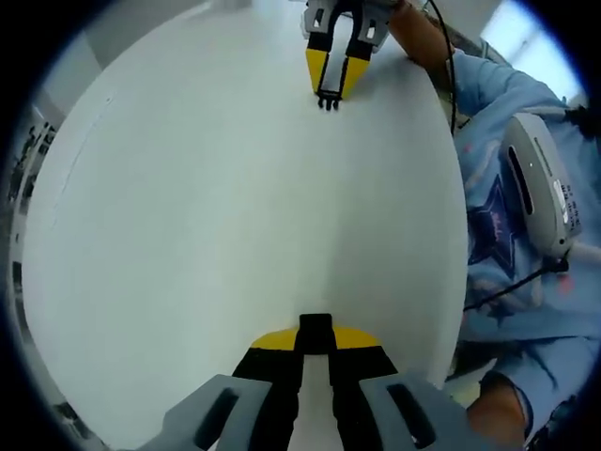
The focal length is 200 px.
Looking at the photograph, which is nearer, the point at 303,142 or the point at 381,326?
the point at 381,326

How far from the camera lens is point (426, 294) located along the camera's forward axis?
5.07 inches

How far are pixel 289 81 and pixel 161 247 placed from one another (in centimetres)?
20.2

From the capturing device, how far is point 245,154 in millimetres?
141

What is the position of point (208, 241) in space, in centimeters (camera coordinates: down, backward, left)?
(0.5, -12.5, 6.9)

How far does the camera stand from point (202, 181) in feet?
0.438

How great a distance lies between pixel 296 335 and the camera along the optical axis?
0.093 meters

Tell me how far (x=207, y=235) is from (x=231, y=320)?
0.060 meters

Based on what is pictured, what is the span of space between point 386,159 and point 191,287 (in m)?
0.181

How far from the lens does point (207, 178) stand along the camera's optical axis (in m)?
0.134

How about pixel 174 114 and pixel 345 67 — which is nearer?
pixel 345 67

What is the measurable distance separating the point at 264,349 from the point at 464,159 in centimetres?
27.2

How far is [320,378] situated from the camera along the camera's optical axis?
0.361 ft

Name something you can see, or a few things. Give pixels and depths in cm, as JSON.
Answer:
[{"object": "white table", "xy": [216, 207], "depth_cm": 13.0}]

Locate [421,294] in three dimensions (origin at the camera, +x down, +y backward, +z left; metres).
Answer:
(0.045, -0.129, -0.084)

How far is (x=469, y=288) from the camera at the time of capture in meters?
0.154

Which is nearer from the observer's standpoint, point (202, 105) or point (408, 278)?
point (408, 278)

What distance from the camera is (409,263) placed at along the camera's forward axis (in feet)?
0.436
